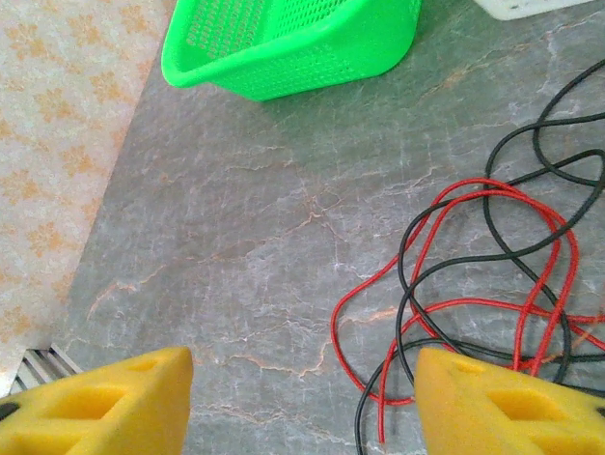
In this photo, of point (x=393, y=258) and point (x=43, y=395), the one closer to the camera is point (x=43, y=395).
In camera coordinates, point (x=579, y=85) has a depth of 22.3 centimetres.
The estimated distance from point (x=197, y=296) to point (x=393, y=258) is 21.8 centimetres.
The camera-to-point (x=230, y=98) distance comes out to 45.9 centimetres.
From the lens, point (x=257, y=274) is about 34.3 centimetres away.
